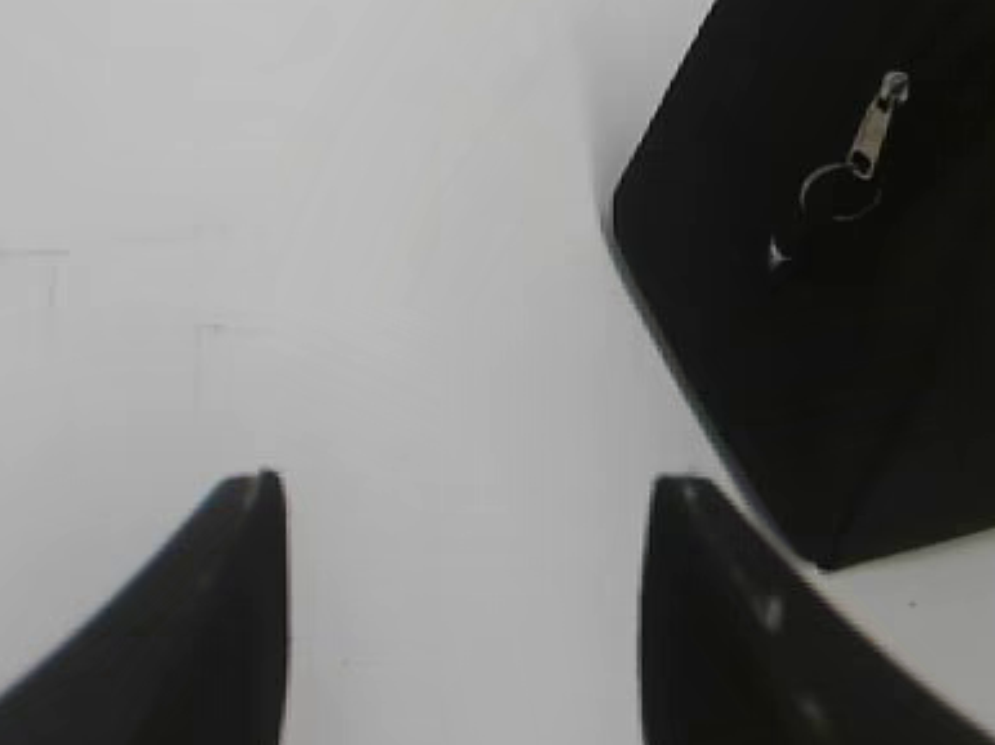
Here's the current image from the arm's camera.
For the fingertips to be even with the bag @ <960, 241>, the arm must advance 19.7 centimetres.
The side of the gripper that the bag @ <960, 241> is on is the right.
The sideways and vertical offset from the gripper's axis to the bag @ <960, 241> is 12.5 centimetres right and 4.2 centimetres down.
